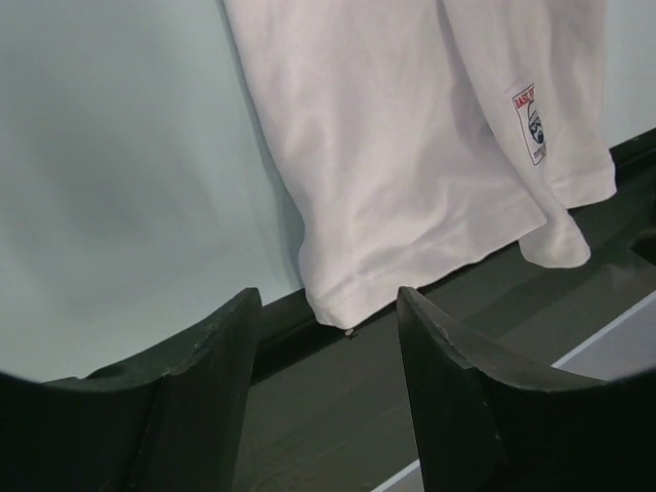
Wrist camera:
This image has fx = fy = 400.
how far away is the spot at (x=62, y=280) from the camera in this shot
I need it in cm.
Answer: 14.3
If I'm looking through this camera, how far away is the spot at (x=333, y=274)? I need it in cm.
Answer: 18.2
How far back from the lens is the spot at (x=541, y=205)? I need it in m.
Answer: 0.222
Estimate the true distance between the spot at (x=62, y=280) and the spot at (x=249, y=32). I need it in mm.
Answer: 114
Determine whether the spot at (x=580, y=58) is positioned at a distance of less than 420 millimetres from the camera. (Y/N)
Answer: Y
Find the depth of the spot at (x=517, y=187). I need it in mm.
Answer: 222
